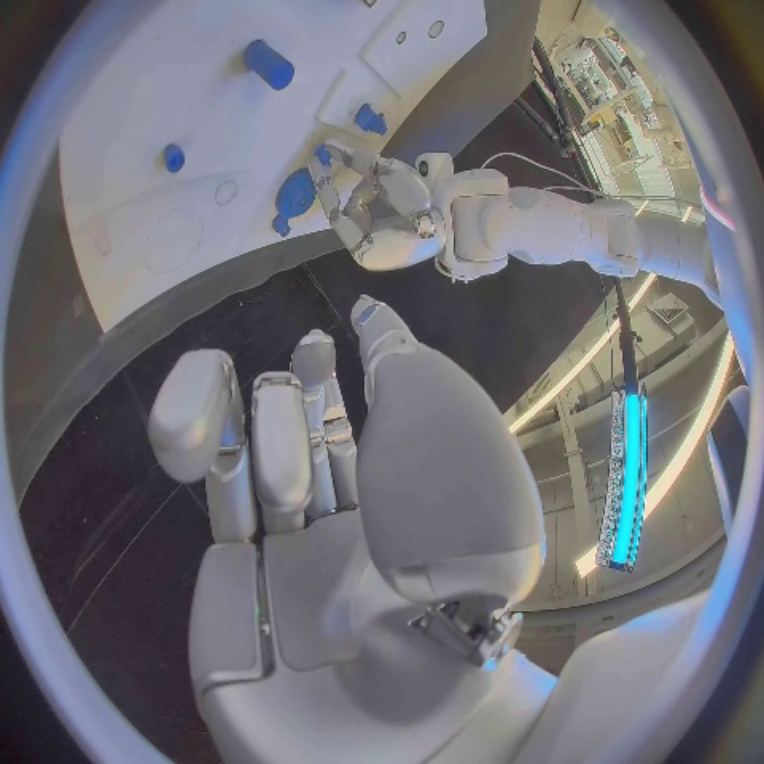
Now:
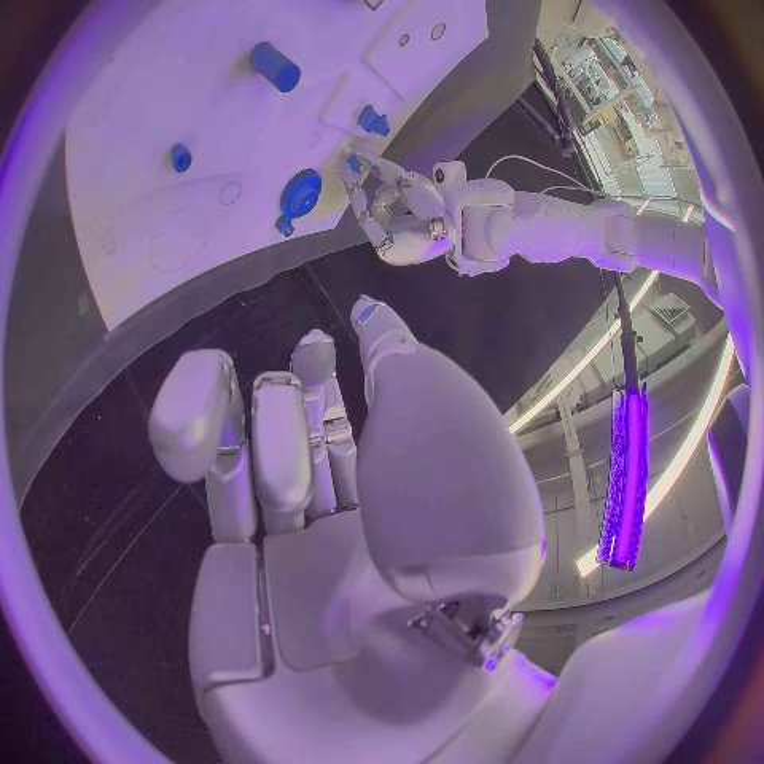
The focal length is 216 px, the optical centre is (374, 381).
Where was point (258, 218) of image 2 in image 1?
[254, 218]
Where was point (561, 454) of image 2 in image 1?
[560, 454]
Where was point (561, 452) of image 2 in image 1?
[559, 453]
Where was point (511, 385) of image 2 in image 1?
[510, 386]
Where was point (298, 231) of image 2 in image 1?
[295, 231]
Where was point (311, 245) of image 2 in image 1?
[308, 245]
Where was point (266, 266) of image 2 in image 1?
[263, 266]
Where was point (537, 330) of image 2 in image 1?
[536, 330]
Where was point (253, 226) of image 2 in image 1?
[249, 226]
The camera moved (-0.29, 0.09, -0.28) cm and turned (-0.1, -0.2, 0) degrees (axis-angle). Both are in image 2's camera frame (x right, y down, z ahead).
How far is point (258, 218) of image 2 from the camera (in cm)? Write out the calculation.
Same point in image 1: (254, 218)
Lens distortion: too large to triangulate
Estimated depth ≈ 21.7 cm
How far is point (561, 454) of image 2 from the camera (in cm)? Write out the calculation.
Same point in image 1: (560, 454)
Lens distortion: too large to triangulate
Estimated depth ≈ 191.5 cm
